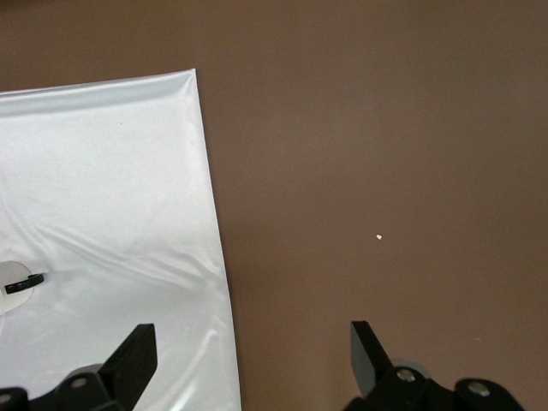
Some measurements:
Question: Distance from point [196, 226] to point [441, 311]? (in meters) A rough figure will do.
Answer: 0.51 m

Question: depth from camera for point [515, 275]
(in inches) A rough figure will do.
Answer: 26 in

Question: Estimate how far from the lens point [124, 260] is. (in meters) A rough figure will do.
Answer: 0.63 m

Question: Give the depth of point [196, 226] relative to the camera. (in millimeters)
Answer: 625 mm

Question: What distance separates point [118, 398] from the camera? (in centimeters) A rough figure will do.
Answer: 12 cm

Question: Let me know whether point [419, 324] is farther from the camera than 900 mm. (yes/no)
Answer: No

